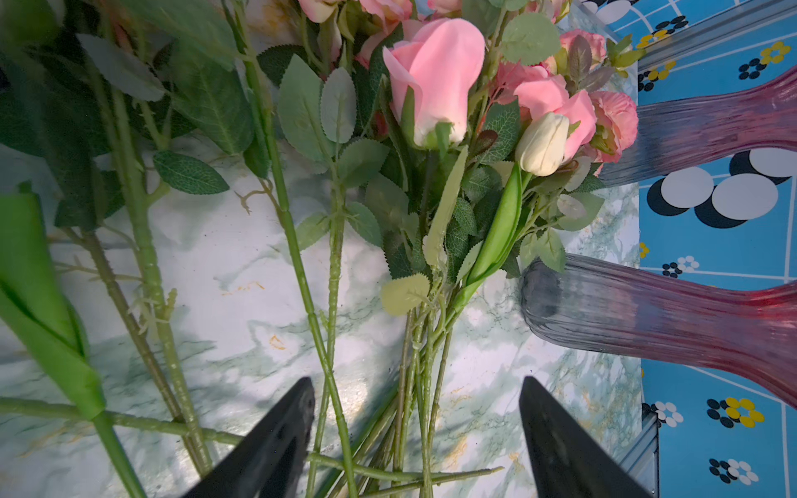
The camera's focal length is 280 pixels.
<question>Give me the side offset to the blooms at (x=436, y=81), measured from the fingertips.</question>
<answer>right by 1.3 cm</answer>
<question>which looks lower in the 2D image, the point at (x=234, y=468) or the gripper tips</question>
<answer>the point at (x=234, y=468)</answer>
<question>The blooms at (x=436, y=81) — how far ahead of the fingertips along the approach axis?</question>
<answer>around 11.0 cm</answer>
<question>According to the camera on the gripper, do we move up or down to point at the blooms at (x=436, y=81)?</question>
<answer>up</answer>
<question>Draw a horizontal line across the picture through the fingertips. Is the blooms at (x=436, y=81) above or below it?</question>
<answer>above</answer>
